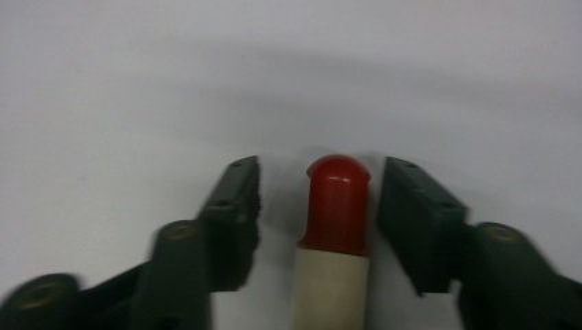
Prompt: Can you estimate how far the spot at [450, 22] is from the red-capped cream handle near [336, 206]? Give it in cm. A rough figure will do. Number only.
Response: 10

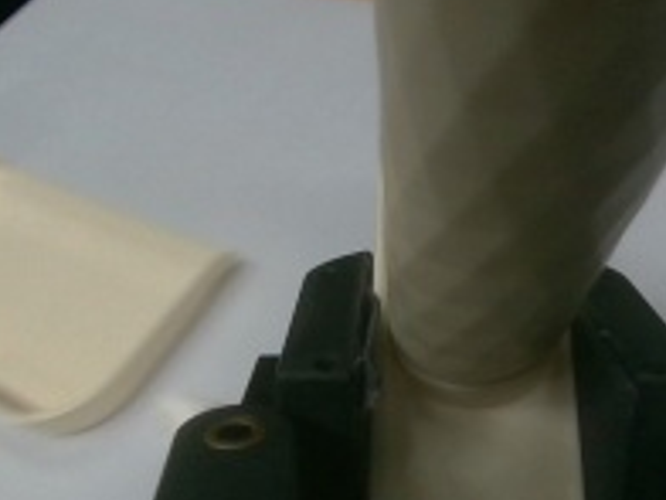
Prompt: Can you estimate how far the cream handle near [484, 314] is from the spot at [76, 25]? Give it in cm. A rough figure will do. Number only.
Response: 48

